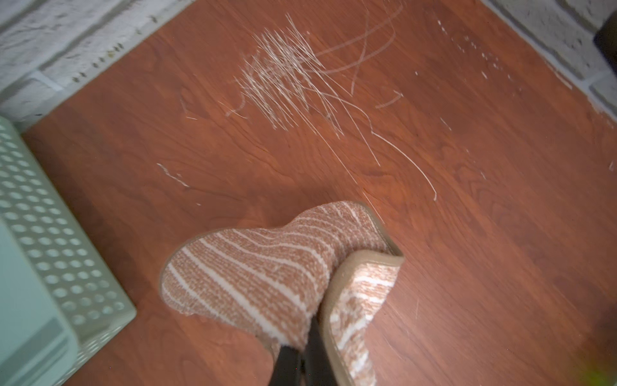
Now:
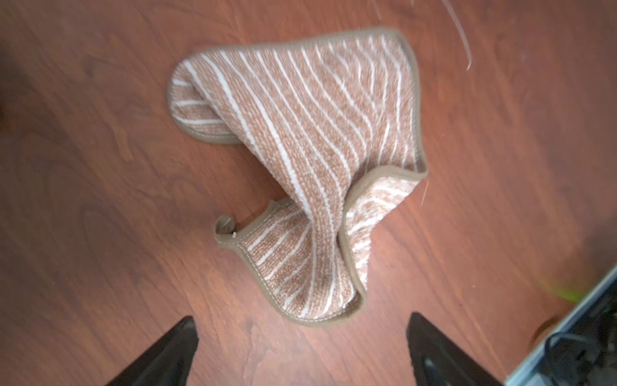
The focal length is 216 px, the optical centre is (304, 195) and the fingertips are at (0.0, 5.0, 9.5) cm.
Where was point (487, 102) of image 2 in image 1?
[458, 221]
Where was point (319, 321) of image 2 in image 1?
out of view
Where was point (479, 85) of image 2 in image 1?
[448, 209]
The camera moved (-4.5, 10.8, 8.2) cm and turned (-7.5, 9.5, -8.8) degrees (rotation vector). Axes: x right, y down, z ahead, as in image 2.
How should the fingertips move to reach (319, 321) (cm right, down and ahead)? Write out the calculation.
In image 1: out of view, so can't triangulate
Depth ≈ 18.0 cm
Right of the camera ≈ 1.2 cm
Down from the camera ≈ 9.8 cm
Offset = (right, down, depth) - fingertips = (1.2, 9.8, 18.0) - (0.0, 5.0, 9.5) = (1.2, 4.8, 8.5) cm
Between the fingers? no
